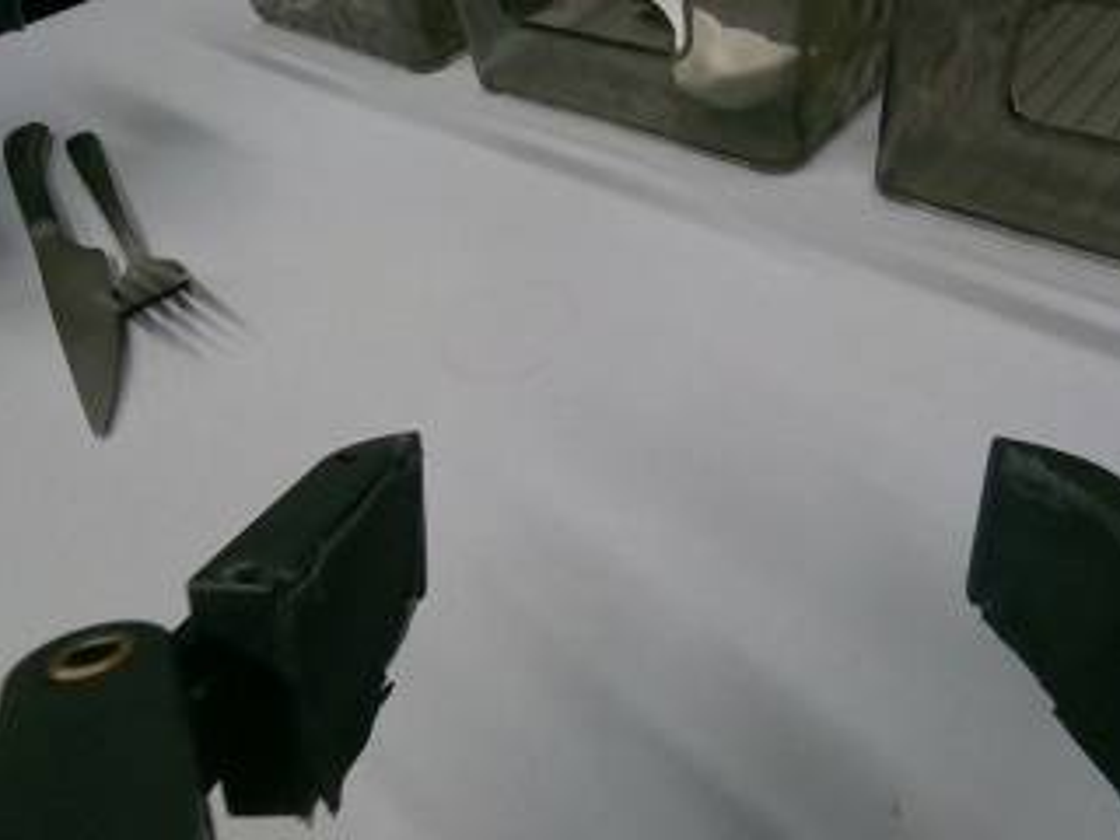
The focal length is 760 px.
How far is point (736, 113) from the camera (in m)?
0.228
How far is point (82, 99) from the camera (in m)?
0.362
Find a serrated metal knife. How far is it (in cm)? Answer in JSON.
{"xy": [75, 267], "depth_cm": 26.2}
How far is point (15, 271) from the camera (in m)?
0.270
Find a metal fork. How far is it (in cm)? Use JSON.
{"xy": [155, 278], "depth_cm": 24.8}
